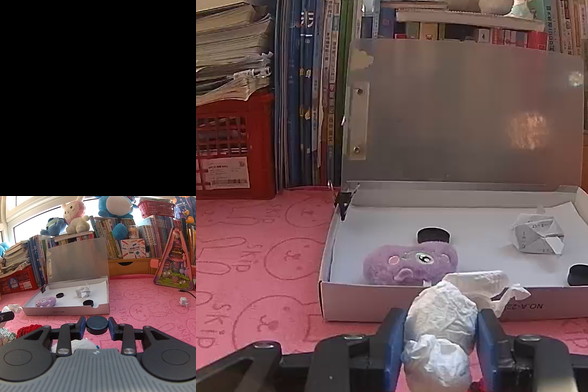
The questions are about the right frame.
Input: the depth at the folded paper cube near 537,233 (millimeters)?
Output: Estimated at 375 millimeters.
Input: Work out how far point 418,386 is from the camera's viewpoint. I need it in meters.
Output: Point 418,386 sits about 0.117 meters away.
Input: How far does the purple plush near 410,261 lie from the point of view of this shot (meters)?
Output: Somewhere near 0.307 meters.
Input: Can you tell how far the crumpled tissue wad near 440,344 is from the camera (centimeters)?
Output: 12.0 centimeters or so.
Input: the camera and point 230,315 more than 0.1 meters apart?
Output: Yes
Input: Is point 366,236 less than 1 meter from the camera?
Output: Yes
